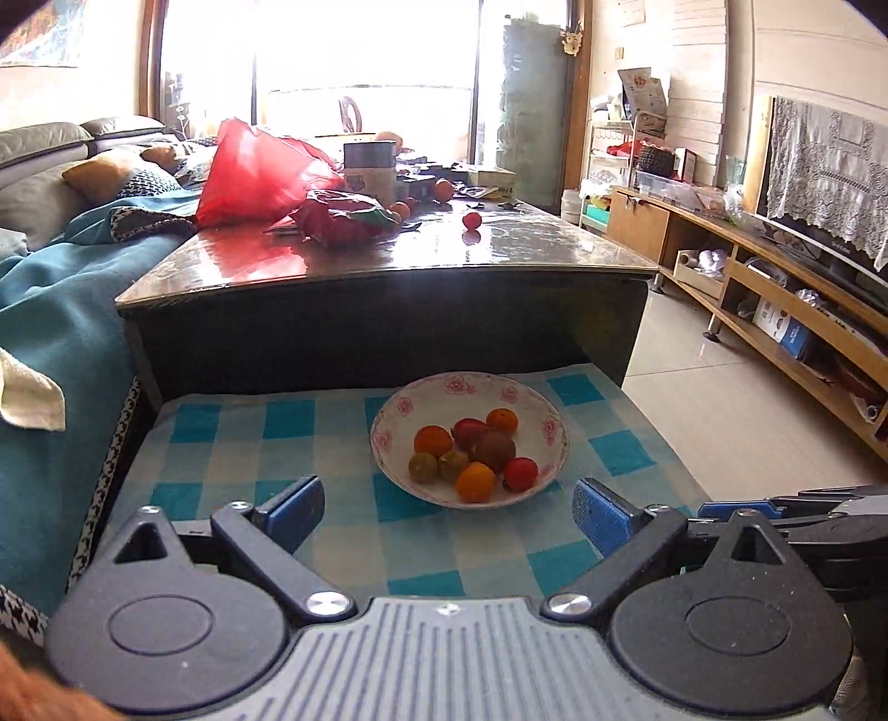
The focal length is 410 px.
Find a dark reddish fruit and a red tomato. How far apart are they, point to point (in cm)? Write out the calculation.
Dark reddish fruit: pixel (494, 450), depth ≈ 34.4 cm
Red tomato: pixel (520, 473), depth ≈ 33.1 cm
Gap in the image plane ≈ 2.7 cm
Depth gap = 34.4 − 33.1 = 1.3 cm
Distance = √(gap in the image plane² + depth gap²) = √(2.7² + 1.3²) = 3.0 cm
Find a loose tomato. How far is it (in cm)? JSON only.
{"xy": [470, 221], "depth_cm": 54.1}
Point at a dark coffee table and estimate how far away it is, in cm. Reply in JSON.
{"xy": [500, 261], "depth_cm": 42.1}
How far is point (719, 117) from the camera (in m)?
1.241
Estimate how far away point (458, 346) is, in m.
0.469
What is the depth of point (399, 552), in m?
0.306
